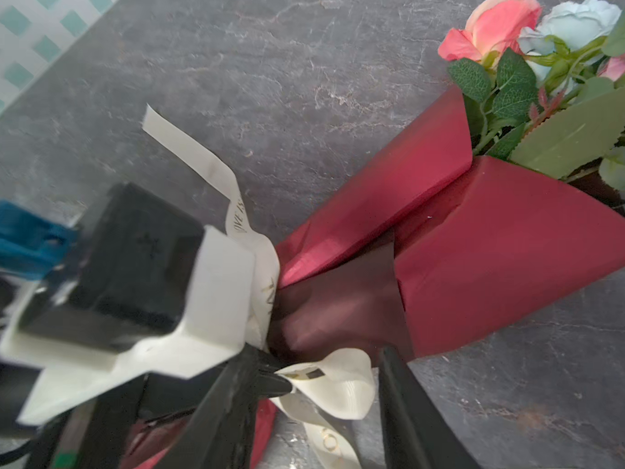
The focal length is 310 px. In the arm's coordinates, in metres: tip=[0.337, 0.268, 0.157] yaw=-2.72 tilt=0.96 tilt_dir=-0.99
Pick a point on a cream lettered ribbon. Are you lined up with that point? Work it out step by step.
Cream lettered ribbon: at (341, 388)
Spot straight below the gripper: (344, 365)
Gap right in the image ≈ -0.003 m
Gap up in the image ≈ -0.010 m
Image right, in the arm's axes = (cos(yaw), sin(yaw)) = (cos(-2.72), sin(-2.72)) = (-0.912, -0.409)
Image up, in the arm's axes = (-sin(yaw), cos(yaw)) = (0.409, -0.912)
Move = gap right · image right + gap up · image up = -0.003 · (-0.912, -0.409) + (-0.010) · (0.409, -0.912) = (-0.001, 0.010) m
Target = tip + move = (0.337, 0.268) + (-0.001, 0.010) = (0.336, 0.278) m
Distance to move = √((-0.001)² + 0.010²) = 0.010 m
Lined up (within 0.02 m)? 0.010 < 0.02, so yes
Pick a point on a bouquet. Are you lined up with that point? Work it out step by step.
Bouquet: at (599, 99)
Spot straight below the gripper: (344, 365)
Gap right in the image ≈ 0.157 m
Gap up in the image ≈ 0.128 m
Image right, in the arm's axes = (cos(yaw), sin(yaw)) = (cos(-2.72), sin(-2.72)) = (-0.912, -0.409)
Image up, in the arm's axes = (-sin(yaw), cos(yaw)) = (0.409, -0.912)
Move = gap right · image right + gap up · image up = 0.157 · (-0.912, -0.409) + 0.128 · (0.409, -0.912) = (-0.091, -0.181) m
Target = tip + move = (0.337, 0.268) + (-0.091, -0.181) = (0.246, 0.087) m
Distance to move = √((-0.091)² + (-0.181)²) = 0.203 m
Lined up (within 0.02 m)? 0.203 ≥ 0.02, so no
